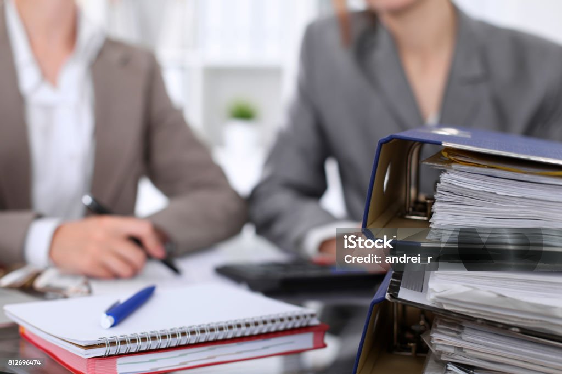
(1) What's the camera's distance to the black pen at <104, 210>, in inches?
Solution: The black pen at <104, 210> appears at a camera distance of 33.9 in.
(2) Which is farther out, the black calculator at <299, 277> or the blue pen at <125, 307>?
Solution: Comparing the black calculator at <299, 277> with the blue pen at <125, 307>, the object at greater depth is the black calculator.
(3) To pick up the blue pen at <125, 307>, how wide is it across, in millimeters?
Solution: The width across the blue pen at <125, 307> works out to 12 mm.
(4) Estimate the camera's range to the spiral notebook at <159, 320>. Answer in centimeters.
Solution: In this image, the depth of the spiral notebook at <159, 320> is roughly 60.6 cm.
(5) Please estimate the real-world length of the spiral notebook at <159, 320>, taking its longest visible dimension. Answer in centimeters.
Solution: The estimate for the length of the spiral notebook at <159, 320> is 22.4 cm.
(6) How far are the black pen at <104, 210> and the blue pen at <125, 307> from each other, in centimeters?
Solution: The distance of the black pen at <104, 210> from the blue pen at <125, 307> is about 27.1 cm.
